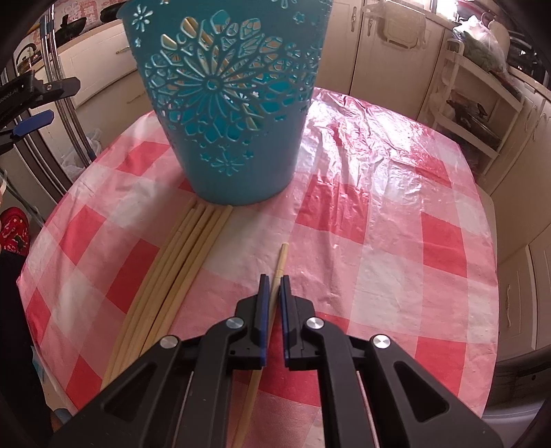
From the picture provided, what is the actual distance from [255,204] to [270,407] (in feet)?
0.464

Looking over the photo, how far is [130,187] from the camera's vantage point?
0.176m

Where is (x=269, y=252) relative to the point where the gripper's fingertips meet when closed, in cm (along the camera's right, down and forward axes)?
(-0.5, -2.2, 1.3)

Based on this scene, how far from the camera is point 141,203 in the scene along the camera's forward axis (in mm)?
165

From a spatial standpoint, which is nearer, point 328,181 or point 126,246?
point 126,246

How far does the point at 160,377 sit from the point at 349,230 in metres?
0.147

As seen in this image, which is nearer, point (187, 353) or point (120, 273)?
point (187, 353)

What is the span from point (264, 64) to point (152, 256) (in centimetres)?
14.2

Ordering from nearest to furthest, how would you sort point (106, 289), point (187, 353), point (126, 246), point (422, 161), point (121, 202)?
point (187, 353), point (106, 289), point (126, 246), point (121, 202), point (422, 161)

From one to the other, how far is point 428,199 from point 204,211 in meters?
0.211

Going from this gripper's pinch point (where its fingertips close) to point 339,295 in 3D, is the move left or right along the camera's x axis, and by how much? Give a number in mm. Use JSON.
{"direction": "right", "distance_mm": 39}

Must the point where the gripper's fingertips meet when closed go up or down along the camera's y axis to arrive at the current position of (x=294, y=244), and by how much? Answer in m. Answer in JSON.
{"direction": "up", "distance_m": 0.027}

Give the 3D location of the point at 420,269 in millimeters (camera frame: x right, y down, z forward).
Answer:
(111, 30, 133)

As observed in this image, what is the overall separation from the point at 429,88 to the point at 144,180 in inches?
44.23

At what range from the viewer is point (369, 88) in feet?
2.556

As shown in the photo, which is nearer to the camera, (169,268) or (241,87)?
(241,87)

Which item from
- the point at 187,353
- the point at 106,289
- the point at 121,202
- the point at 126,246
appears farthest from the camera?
the point at 121,202

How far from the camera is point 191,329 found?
0.111 metres

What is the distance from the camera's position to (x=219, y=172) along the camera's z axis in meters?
0.132

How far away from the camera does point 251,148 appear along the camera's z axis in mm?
118

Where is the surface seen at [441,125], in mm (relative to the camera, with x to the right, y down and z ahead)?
(648, -410, 557)

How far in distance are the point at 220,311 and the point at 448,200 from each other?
0.243 meters

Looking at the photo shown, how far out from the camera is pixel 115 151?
0.210 m

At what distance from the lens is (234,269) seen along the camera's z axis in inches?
5.31

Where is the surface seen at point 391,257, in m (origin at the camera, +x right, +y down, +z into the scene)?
(0.085, 0.020, 0.139)

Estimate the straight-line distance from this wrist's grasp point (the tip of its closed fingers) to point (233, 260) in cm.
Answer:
3.5

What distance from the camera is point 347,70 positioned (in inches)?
29.55
